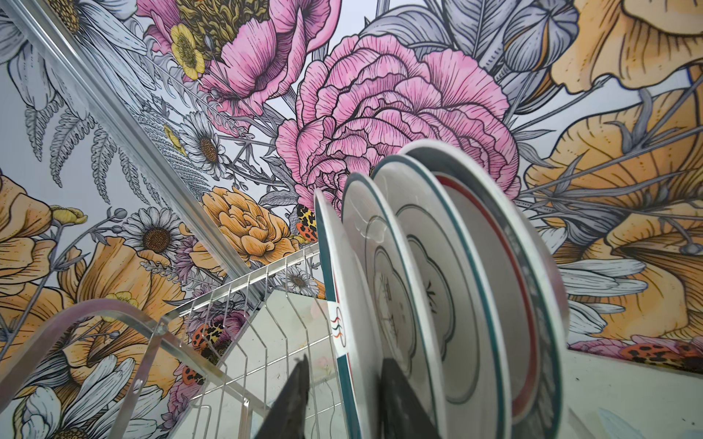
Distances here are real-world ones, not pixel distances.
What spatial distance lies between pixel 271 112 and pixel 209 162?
210 millimetres

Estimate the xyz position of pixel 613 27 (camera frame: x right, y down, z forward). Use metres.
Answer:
(0.210, -0.151, 0.194)

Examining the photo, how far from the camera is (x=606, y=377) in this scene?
36.9cm

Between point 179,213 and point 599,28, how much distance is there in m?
0.733

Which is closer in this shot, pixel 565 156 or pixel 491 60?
pixel 491 60

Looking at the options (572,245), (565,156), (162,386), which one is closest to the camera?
(565,156)

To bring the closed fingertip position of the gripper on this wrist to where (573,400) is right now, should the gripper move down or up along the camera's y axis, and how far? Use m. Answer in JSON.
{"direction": "down", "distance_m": 0.181}

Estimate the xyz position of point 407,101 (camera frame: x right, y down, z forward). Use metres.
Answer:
(0.073, -0.143, 0.285)

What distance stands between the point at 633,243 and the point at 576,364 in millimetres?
221

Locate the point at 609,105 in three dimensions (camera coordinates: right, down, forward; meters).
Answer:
(0.236, -0.107, 0.220)

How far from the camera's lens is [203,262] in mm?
657

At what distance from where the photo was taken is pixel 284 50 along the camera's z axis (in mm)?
304

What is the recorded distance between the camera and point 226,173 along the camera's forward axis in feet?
1.631

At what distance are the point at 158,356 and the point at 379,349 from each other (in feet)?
2.241

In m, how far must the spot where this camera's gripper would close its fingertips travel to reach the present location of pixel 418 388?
0.067

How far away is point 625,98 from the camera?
214 millimetres

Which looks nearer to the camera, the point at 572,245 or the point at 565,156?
the point at 565,156

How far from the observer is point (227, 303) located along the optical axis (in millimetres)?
719

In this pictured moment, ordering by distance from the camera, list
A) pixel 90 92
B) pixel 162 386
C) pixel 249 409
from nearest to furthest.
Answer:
pixel 249 409, pixel 90 92, pixel 162 386

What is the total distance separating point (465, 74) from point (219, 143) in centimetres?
40.7

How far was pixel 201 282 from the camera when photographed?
650 mm

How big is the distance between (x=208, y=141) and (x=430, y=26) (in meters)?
0.405

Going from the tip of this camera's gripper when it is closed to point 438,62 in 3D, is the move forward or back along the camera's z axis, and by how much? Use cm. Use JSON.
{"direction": "forward", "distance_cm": 15.7}

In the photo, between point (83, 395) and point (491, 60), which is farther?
point (83, 395)

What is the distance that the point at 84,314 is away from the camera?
0.699 feet

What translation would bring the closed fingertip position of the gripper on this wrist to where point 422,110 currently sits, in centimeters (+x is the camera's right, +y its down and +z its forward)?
(9.2, -18.2, 19.0)

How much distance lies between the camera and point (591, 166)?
25.2 cm
